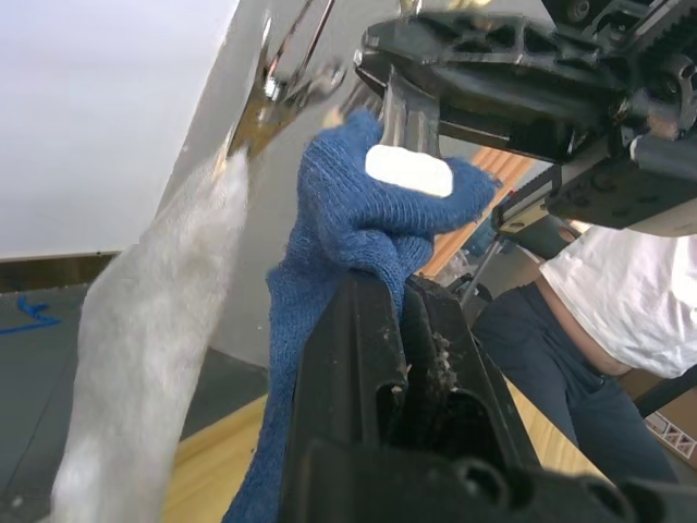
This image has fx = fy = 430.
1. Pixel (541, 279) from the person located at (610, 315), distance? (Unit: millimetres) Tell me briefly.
Pixel (541, 279) and the person located at (610, 315) are 165 mm apart.
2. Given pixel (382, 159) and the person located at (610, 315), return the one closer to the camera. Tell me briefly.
For pixel (382, 159) versus the person located at (610, 315), closer to the camera is pixel (382, 159).
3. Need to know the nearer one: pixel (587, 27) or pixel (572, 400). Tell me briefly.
Measured from the camera, the closer of pixel (587, 27) and pixel (572, 400) is pixel (587, 27).
